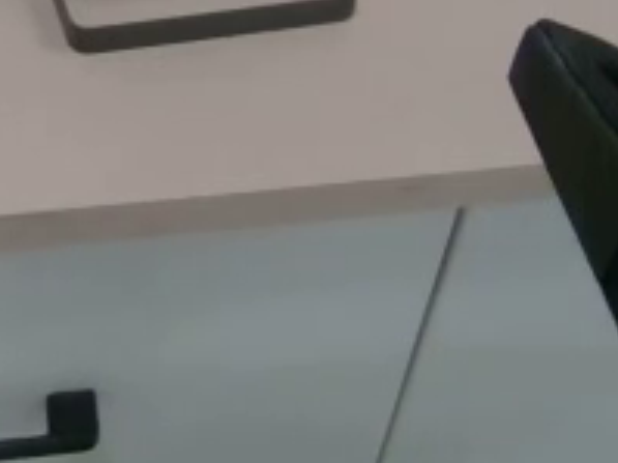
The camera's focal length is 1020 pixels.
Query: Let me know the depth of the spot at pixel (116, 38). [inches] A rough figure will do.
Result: Around 15 inches.
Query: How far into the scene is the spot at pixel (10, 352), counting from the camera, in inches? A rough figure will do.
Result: Around 15 inches.
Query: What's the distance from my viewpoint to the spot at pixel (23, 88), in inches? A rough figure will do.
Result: Around 14 inches.
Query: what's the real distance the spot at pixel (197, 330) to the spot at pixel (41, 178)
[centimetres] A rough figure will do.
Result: Around 10 centimetres.
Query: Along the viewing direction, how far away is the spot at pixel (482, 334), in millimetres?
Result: Around 455 millimetres.
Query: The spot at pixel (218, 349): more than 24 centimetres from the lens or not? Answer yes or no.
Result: Yes.
